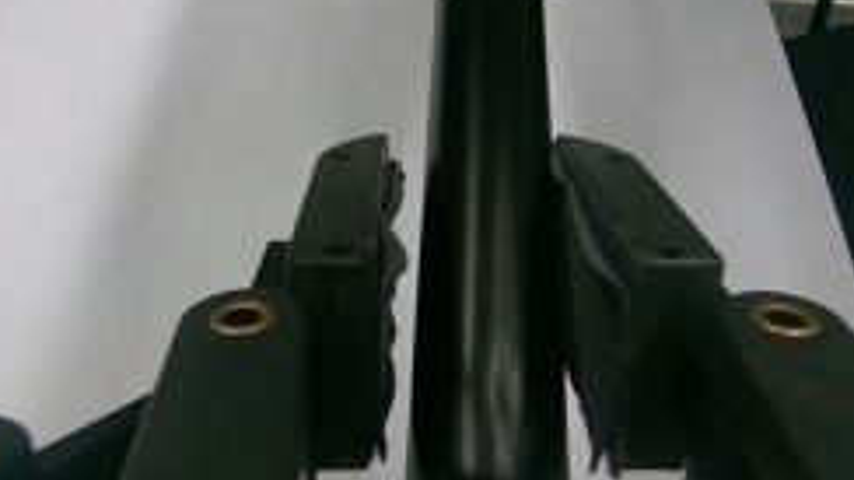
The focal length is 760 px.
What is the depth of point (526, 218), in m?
0.093
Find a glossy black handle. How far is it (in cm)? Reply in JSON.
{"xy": [488, 467], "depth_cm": 8.5}
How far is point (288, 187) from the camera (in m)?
0.203
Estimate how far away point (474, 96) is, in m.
0.100
